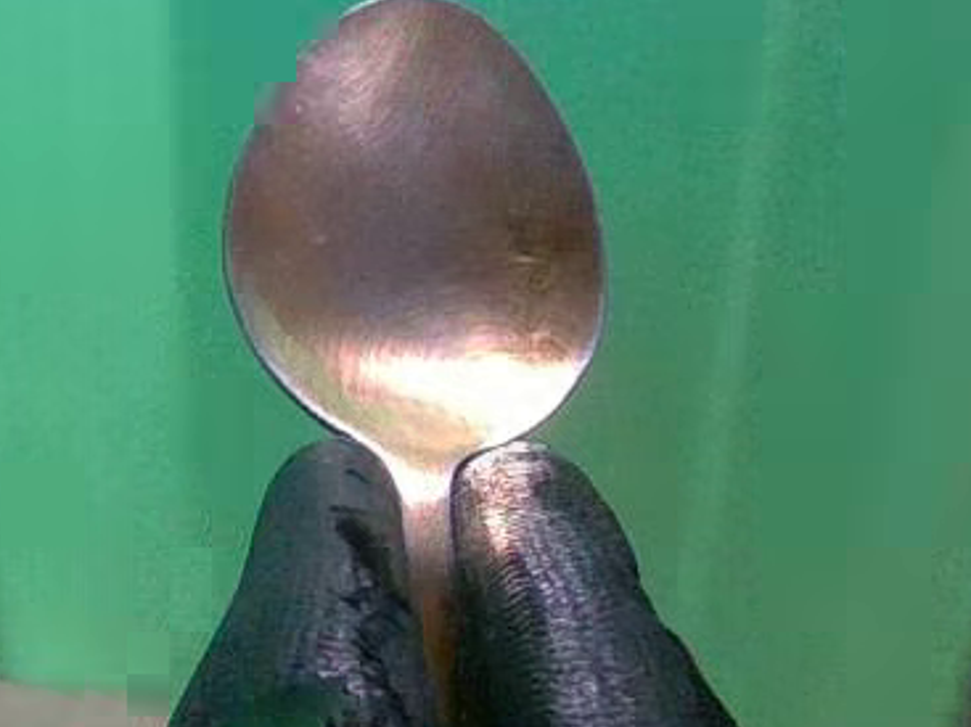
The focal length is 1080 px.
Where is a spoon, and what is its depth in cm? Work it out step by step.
Pixel: (414, 226)
Edges: (311, 411), (602, 259)
Size in pixels = √((602 - 311)² + (411 - 259)²) = 328 px
Actual size ≈ 3.5 cm
Depth = focal length × actual size / size in pixels = 1080 × 3.5 / 328 = 11.5 cm
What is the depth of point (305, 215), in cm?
11.3
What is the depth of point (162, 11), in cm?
32.8
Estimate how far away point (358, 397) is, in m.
0.11
